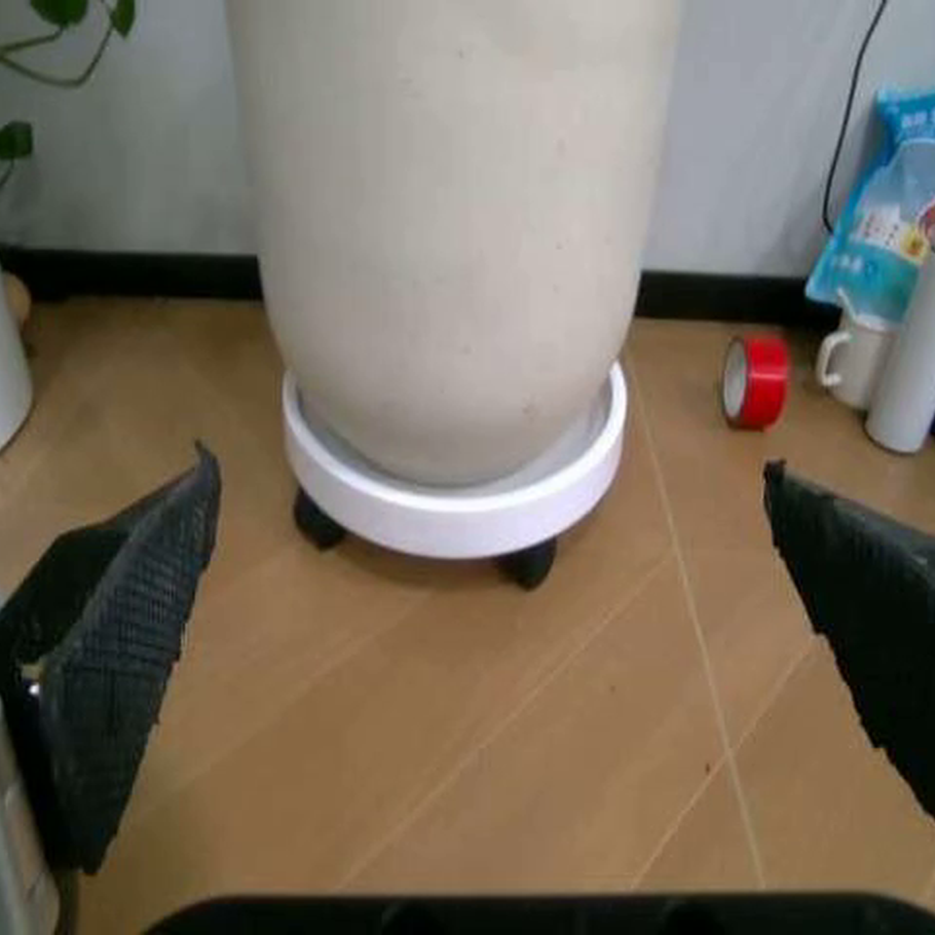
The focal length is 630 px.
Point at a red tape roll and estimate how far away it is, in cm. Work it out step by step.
Position in the image: (754, 365)
Edge pixels: (723, 383), (787, 383)
Size in pixels = 787 - 723 = 64 px
Real size: about 8.2 cm
Depth = focal length * real size / size in pixels = 630 * 8.2 / 64 = 80.7 cm
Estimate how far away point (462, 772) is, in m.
0.549
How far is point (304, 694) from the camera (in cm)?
60.0
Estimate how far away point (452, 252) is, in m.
0.487
